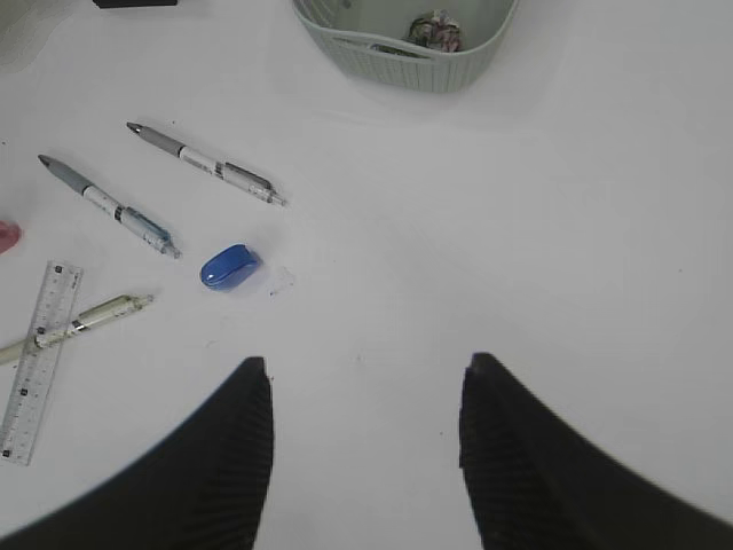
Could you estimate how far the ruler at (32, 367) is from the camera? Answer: around 44.8 cm
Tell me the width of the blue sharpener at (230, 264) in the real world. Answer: around 4.3 cm
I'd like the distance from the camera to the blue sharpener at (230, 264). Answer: around 41.1 cm
